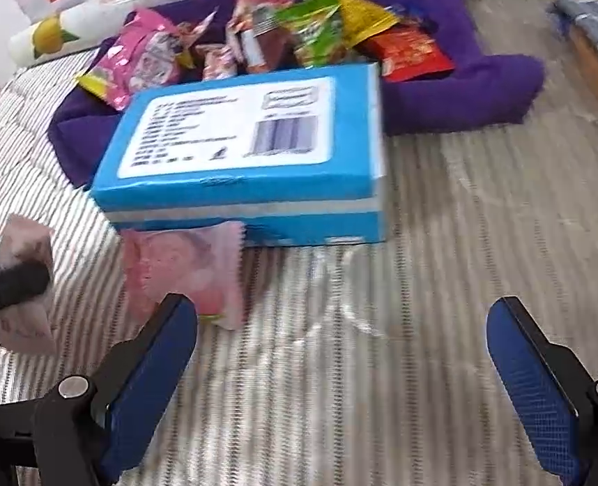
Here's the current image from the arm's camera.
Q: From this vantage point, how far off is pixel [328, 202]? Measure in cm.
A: 19.9cm or so.
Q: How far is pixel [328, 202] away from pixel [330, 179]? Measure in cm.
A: Straight line: 1.5cm.
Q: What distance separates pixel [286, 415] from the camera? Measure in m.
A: That's 0.185m.
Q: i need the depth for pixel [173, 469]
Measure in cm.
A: Pixel [173, 469] sits about 17.7cm away.
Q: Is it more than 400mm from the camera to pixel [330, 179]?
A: no
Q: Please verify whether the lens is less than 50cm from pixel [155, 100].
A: yes
